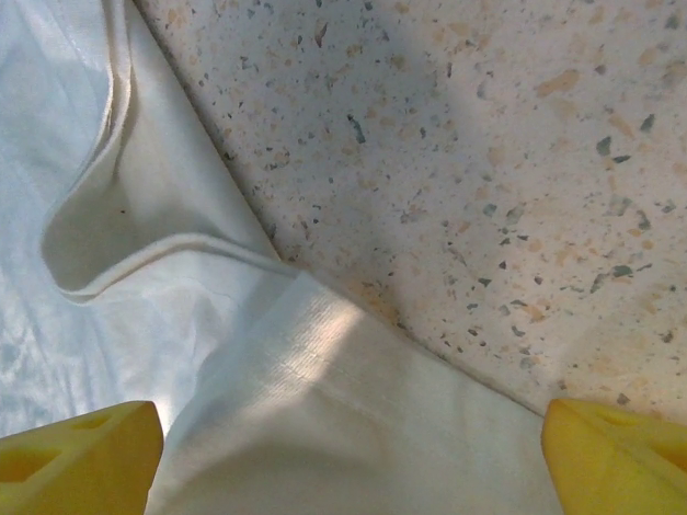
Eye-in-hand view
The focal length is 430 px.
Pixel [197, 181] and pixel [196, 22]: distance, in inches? 1.8 in
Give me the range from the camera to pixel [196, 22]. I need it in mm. 125 mm
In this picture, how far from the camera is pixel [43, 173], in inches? 7.9 in
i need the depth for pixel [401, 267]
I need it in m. 0.110 m
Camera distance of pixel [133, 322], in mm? 192 mm
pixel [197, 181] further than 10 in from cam no
